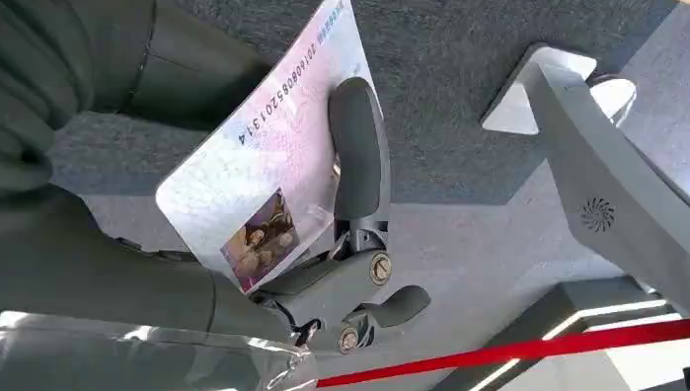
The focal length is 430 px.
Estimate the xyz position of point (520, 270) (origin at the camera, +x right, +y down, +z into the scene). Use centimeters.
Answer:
(111.7, 47.3, 270.8)

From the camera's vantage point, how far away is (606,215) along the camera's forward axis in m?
1.103

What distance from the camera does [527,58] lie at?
1.331 m

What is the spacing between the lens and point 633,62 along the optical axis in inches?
60.19

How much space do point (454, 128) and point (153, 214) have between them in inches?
42.28

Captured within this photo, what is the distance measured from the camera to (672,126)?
1925 mm

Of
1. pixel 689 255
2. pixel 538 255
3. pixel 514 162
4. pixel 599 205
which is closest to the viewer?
pixel 689 255

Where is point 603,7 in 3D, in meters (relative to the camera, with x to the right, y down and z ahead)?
(0.806, -0.587, 1.296)

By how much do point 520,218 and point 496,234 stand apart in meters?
0.150

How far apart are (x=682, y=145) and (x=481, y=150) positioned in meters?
1.215

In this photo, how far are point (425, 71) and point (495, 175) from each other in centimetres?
71.9

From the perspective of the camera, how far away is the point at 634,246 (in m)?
1.030

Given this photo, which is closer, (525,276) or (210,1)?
(210,1)

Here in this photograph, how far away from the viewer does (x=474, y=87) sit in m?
1.398

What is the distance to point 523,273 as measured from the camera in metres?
2.762

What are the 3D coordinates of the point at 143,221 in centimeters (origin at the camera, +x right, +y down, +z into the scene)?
(-67.2, 8.7, 142.9)

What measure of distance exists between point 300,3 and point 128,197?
797 millimetres

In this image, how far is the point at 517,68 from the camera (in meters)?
1.353

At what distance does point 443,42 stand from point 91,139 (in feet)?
3.334

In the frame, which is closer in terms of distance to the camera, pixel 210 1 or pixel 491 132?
pixel 210 1

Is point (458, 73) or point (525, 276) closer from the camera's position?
point (458, 73)

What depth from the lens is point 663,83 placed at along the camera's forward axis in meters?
1.665

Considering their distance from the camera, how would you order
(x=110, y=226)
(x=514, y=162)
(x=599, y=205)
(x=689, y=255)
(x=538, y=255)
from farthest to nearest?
(x=538, y=255), (x=514, y=162), (x=110, y=226), (x=599, y=205), (x=689, y=255)
